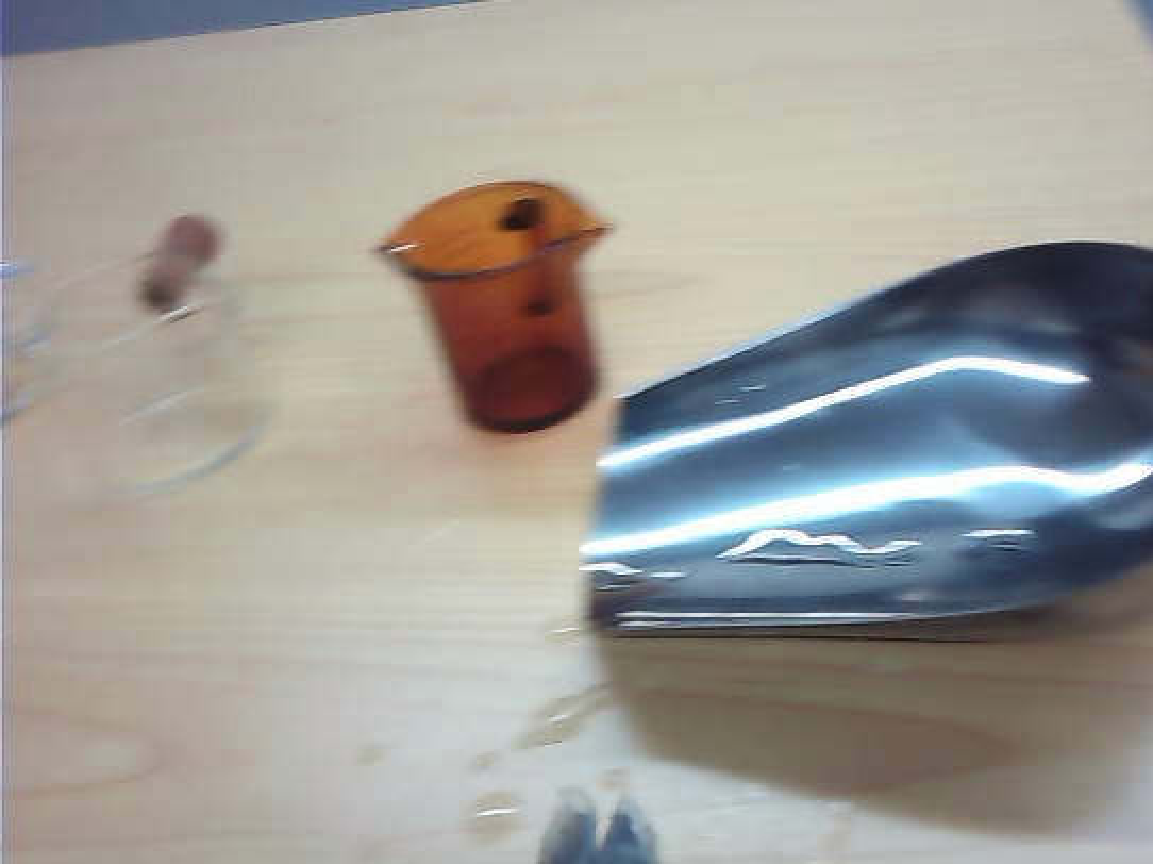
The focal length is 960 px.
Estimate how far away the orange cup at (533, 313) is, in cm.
30.8
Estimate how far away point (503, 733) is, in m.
0.23
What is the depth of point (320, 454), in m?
0.32
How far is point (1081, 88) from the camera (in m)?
0.45
